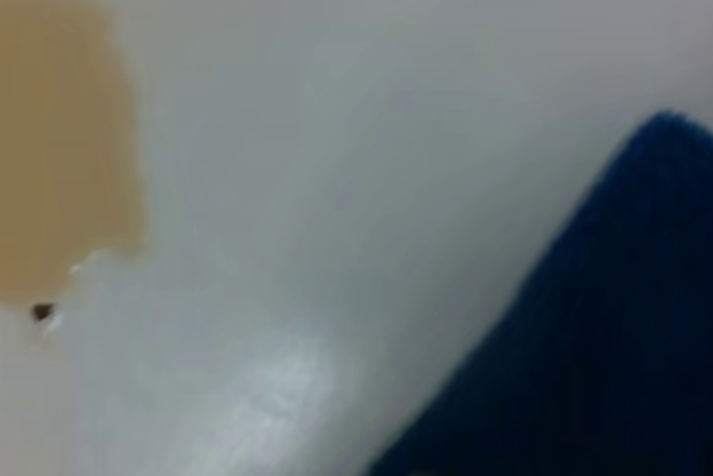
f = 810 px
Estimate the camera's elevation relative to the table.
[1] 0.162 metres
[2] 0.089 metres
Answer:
1
